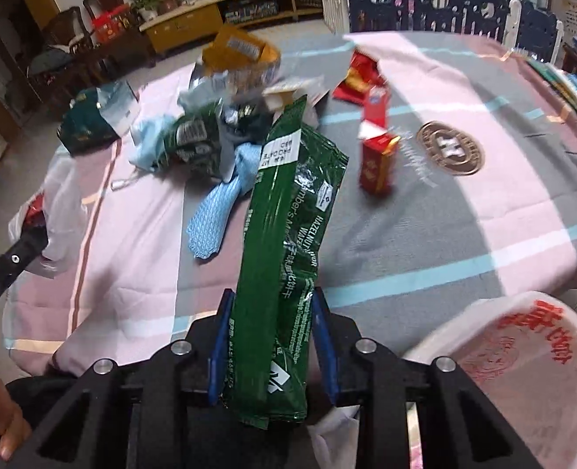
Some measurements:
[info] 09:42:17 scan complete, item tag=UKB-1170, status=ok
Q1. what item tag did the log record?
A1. the log recorded the item tag UKB-1170.

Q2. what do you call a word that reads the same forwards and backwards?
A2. it's called a palindrome.

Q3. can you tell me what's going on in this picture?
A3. a black gripper is at a shiny green wrapper over a table with a striped cloth, with other crumpled packets and blue cloths behind it and a white plastic bag in the corner.

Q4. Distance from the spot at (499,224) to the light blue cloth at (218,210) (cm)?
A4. 26.4 cm

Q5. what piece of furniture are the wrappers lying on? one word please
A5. table

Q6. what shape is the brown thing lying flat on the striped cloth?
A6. round and flat

